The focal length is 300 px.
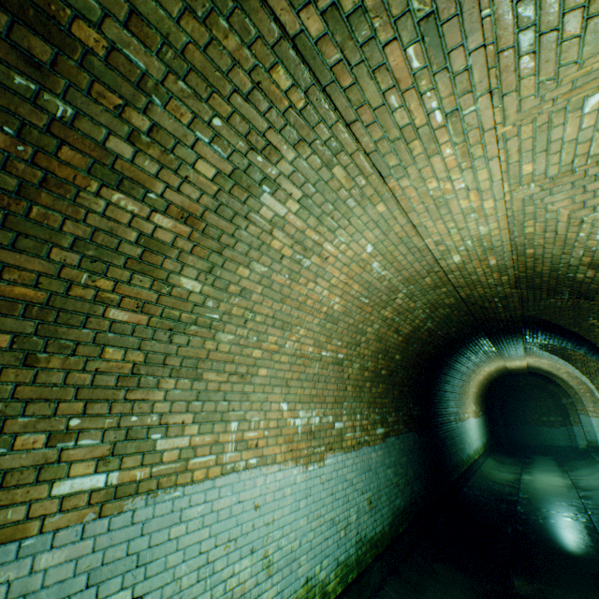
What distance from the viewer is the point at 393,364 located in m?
6.25

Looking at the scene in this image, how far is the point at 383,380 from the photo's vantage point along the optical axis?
6016mm

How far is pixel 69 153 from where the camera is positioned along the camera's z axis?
5.37 feet

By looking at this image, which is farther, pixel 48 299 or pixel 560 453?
pixel 560 453

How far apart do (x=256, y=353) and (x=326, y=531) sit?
2.62 metres

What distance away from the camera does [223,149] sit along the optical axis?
6.63 ft

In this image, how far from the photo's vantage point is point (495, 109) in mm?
2055

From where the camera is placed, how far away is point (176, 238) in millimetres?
2227

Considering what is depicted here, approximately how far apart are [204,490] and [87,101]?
115 inches

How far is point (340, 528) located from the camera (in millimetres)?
4129

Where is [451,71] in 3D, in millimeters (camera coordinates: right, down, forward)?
(868, -1301, 1710)

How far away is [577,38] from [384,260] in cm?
244

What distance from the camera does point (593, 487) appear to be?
10.5m

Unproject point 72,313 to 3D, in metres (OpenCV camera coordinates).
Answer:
(-1.46, 0.09, 1.92)

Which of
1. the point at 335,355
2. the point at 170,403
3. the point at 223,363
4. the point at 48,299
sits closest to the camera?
the point at 48,299

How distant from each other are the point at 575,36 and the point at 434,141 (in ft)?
2.60

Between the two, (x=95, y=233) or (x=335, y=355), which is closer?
(x=95, y=233)

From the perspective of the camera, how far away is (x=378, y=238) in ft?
11.2

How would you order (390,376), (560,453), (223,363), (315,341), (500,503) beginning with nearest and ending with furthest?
(223,363)
(315,341)
(390,376)
(500,503)
(560,453)

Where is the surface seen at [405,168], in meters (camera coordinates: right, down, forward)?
(0.85, -1.05, 2.41)

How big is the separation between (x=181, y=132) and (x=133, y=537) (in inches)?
109

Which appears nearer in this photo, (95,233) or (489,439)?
(95,233)

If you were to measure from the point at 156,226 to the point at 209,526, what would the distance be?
254 cm
